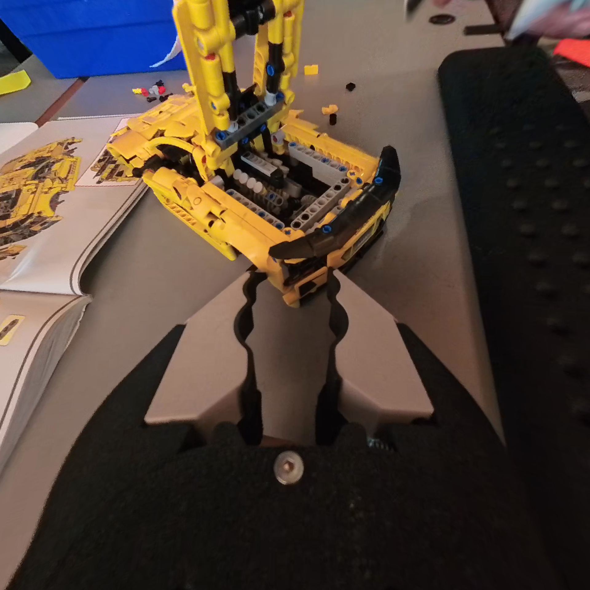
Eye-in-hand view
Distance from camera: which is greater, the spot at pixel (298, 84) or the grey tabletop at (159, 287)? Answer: The spot at pixel (298, 84)
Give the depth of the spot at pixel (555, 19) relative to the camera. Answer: 8.2 cm
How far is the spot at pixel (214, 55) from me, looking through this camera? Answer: 10.4 cm
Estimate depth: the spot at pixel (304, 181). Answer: 19.3 cm
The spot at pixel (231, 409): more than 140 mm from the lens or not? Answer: No
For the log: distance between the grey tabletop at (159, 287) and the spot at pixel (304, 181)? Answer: 14.1 cm
